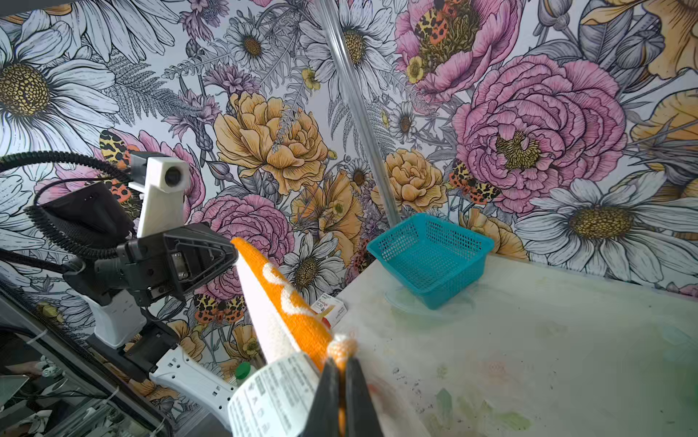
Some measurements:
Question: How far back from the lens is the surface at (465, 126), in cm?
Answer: 66 cm

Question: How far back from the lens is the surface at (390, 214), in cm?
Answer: 107 cm

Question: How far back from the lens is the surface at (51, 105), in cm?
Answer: 51 cm

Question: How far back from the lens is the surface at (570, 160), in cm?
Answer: 53 cm

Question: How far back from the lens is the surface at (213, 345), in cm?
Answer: 75 cm

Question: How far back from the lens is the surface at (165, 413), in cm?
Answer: 70 cm

